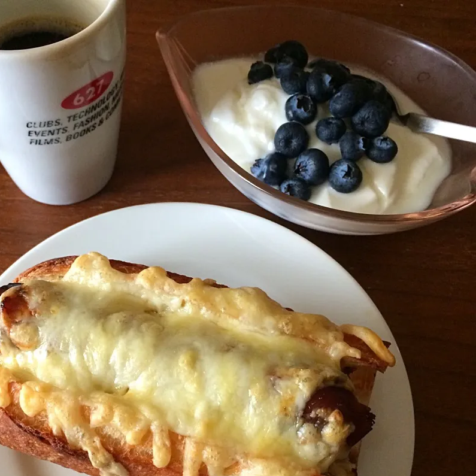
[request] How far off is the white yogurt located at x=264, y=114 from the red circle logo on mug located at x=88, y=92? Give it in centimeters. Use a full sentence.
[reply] Between the red circle logo on mug located at x=88, y=92 and the white yogurt located at x=264, y=114, the distance is 9.7 centimeters.
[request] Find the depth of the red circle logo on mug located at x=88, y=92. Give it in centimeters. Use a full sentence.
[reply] From the lens, the red circle logo on mug located at x=88, y=92 is about 36.0 centimeters away.
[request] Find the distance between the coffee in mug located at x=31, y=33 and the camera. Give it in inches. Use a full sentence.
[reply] The coffee in mug located at x=31, y=33 is at a depth of 15.1 inches.
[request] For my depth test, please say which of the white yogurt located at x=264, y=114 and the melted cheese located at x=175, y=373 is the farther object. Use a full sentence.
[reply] From the camera's viewpoint, the farther of the white yogurt located at x=264, y=114 and the melted cheese located at x=175, y=373 is the white yogurt.
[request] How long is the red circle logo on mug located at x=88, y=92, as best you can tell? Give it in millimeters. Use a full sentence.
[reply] Along its longest axis, the red circle logo on mug located at x=88, y=92 measures 25 millimeters.
